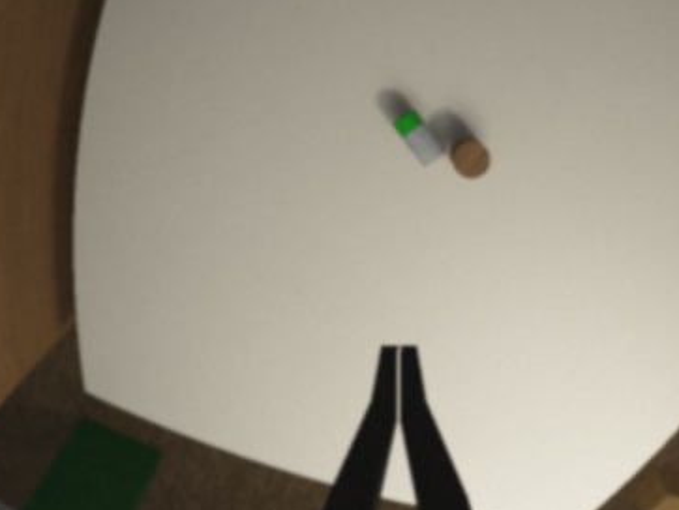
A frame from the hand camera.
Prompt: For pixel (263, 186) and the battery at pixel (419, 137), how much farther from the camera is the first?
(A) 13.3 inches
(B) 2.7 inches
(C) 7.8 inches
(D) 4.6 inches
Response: (B)

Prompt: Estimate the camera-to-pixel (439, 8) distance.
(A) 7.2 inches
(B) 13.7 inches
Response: (B)

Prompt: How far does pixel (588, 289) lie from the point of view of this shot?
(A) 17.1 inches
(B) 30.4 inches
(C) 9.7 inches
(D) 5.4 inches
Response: (A)

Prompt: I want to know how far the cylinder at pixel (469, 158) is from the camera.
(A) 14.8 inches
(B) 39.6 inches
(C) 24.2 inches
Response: (A)

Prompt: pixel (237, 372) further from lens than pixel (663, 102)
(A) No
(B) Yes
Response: (B)

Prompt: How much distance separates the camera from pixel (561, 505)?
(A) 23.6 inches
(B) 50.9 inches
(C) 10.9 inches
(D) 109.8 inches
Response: (A)

